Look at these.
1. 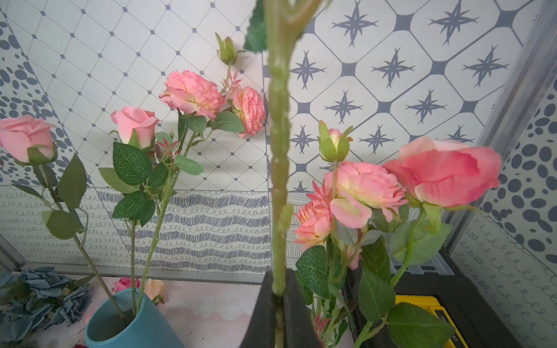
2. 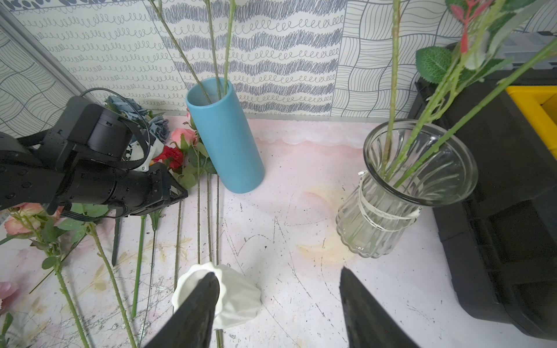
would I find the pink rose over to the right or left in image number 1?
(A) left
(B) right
(B)

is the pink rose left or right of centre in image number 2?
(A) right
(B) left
(B)

